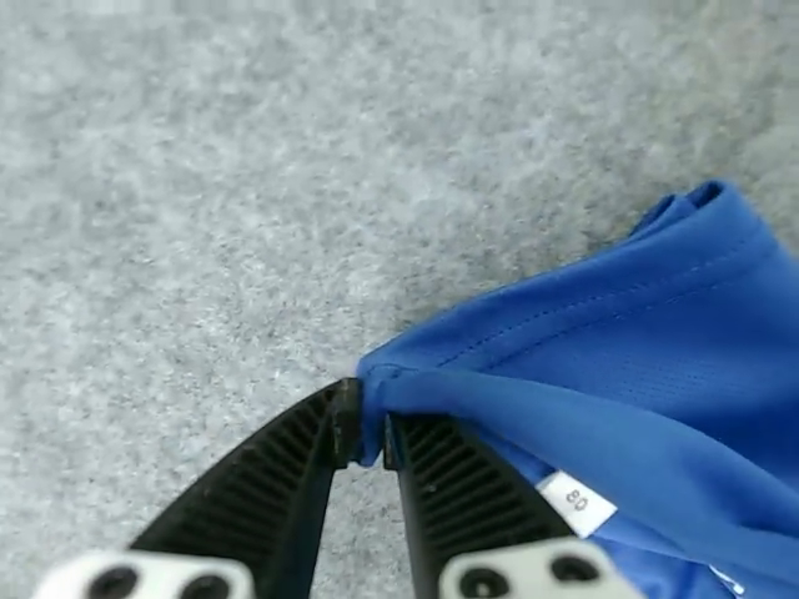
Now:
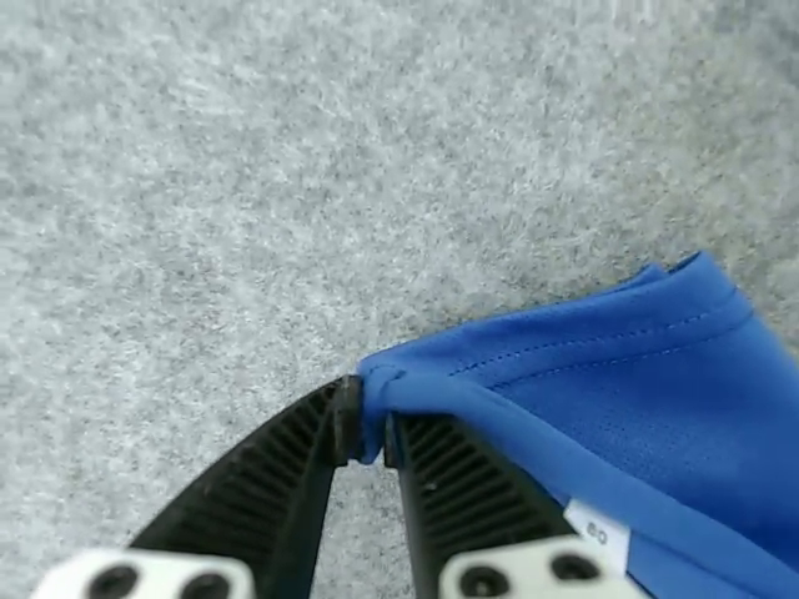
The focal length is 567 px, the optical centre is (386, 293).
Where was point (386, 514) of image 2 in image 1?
hidden
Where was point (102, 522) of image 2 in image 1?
[63, 472]
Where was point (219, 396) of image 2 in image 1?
[162, 334]
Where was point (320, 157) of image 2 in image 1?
[234, 57]
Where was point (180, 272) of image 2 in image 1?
[98, 203]
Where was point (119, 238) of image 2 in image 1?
[25, 170]
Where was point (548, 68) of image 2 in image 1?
out of view
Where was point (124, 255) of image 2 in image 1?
[33, 188]
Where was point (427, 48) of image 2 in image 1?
out of view
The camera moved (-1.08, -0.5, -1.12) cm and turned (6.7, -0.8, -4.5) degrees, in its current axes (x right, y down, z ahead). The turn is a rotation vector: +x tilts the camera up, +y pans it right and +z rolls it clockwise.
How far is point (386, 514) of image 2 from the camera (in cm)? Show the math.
Same point in image 1: hidden, so can't triangulate
Depth ≈ 16.4 cm
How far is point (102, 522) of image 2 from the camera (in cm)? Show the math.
Same point in image 1: (63, 472)
Lens distortion: small
With the camera's turn undone = (63, 472) rotated by (-6.7, 0.8, 4.5) degrees = (44, 519)
Shift in x = 44 - 102 = -58 px
Pixels from centre = 44 - 386 = -342 px
Depth = (focal length * move right - pixels from centre * move ahead) / shift = (567 * (-1.08) - (-342) * (-1.12)) / (-58) = (-612.36 - 383.04) / (-58) = -995.4 / (-58) = 17.2 cm
